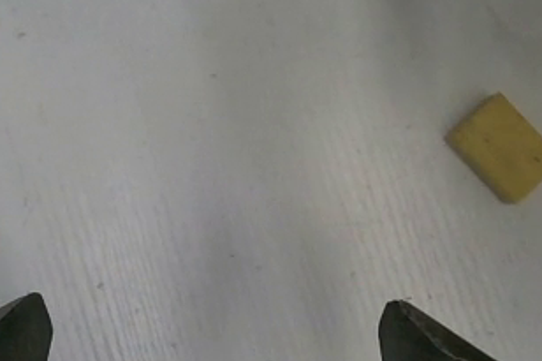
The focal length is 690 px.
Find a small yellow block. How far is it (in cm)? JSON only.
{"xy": [504, 147], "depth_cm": 23.0}
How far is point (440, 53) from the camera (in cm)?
24.1
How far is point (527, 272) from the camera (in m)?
0.243
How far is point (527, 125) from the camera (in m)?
0.230
